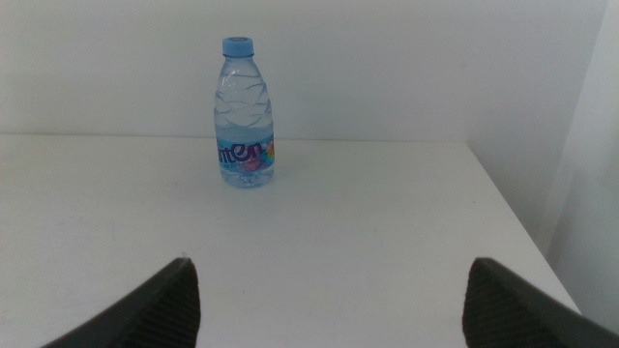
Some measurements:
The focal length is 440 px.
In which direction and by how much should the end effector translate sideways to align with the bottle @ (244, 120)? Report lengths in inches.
Left 3.1 in.

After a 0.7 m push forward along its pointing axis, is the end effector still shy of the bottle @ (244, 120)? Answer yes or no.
No.

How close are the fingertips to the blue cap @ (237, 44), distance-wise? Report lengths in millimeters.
~389 mm.

